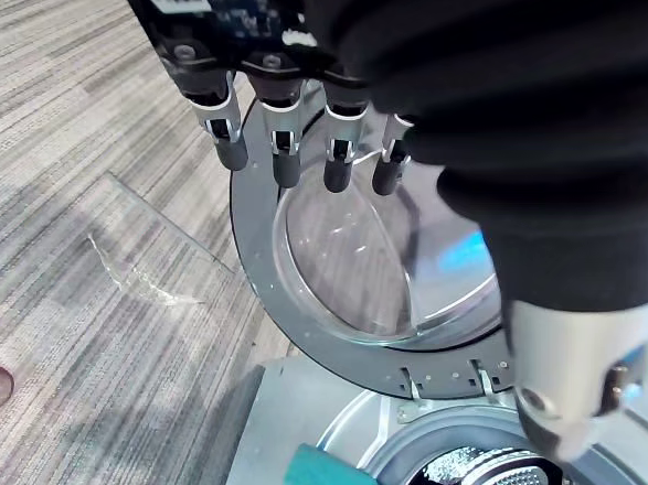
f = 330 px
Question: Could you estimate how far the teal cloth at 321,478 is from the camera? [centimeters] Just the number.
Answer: 47

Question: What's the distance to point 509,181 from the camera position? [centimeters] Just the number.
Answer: 6

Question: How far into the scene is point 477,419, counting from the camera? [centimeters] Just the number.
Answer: 39

